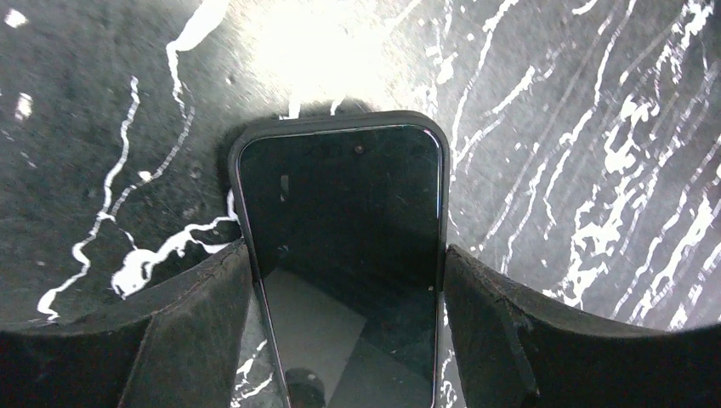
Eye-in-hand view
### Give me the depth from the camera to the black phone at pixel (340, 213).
From where the picture was taken, the black phone at pixel (340, 213) is about 13 centimeters away.

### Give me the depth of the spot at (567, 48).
From where the picture was taken, the spot at (567, 48) is about 17 centimeters away.

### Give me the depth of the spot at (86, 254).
From where the picture was taken, the spot at (86, 254) is about 13 centimeters away.

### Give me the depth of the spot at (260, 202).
From where the picture was taken, the spot at (260, 202) is about 13 centimeters away.

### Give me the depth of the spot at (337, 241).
From where the picture was taken, the spot at (337, 241) is about 14 centimeters away.

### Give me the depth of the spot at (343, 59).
From where the picture was taken, the spot at (343, 59) is about 14 centimeters away.

